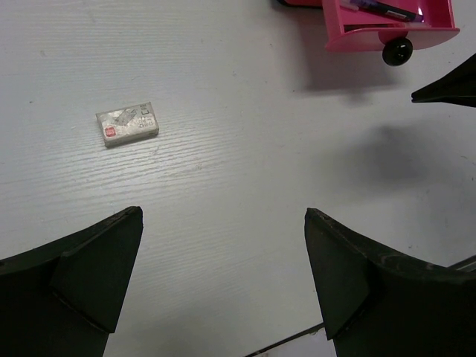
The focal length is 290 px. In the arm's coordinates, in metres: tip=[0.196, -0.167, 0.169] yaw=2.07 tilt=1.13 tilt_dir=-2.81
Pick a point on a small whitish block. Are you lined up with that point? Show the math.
Small whitish block: at (127, 123)
Going straight down, the gripper lands at: (174, 228)
Offset right in the image ~ -0.053 m
Offset up in the image ~ 0.099 m
Image right, in the arm's axes = (cos(yaw), sin(yaw)) = (cos(2.07), sin(2.07)) = (-0.479, 0.878)
Image up, in the arm's axes = (-sin(yaw), cos(yaw)) = (-0.878, -0.479)
Move = offset right * image right + offset up * image up = -0.053 * (-0.479, 0.878) + 0.099 * (-0.878, -0.479) = (-0.062, -0.094) m
Goal = tip + move = (0.196, -0.167) + (-0.062, -0.094) = (0.134, -0.261) m
Length of the move = sqrt((-0.062)**2 + (-0.094)**2) = 0.113 m
Lined up (within 0.02 m)? 0.113 >= 0.02, so no
